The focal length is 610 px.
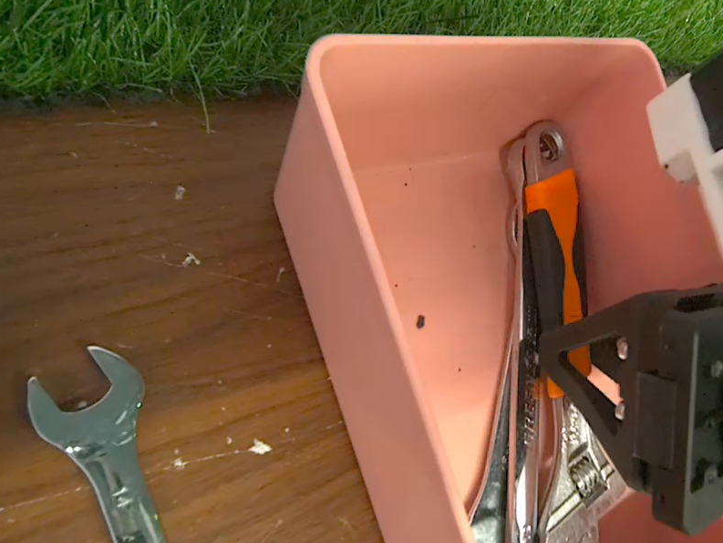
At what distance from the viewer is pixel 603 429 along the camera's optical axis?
0.221 metres

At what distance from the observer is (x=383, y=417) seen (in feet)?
0.683

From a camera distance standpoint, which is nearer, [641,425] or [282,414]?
[641,425]

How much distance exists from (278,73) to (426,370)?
128 mm

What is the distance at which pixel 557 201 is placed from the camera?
0.960 ft

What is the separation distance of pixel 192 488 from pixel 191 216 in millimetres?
89

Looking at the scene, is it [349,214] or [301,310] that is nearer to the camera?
[349,214]

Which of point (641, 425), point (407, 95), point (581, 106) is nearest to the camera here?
point (641, 425)

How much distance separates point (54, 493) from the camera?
22.2 centimetres

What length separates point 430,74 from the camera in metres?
0.221

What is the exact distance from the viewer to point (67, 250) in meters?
0.238

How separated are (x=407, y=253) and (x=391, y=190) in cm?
2.8

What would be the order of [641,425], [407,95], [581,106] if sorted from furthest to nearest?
[581,106] → [407,95] → [641,425]

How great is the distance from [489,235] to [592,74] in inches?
3.44

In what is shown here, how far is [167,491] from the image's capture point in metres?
0.231

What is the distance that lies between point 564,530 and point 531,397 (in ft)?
0.193

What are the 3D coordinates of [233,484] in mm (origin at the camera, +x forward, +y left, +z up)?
(238, 40, -69)

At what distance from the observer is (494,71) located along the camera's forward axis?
234mm

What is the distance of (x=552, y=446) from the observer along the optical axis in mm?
277

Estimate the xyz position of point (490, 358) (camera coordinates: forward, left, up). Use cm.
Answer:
(28.3, -6.0, -3.8)

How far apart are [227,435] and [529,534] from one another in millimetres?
132

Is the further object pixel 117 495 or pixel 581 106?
pixel 581 106

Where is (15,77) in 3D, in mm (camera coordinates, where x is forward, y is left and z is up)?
(234, 102, 57)
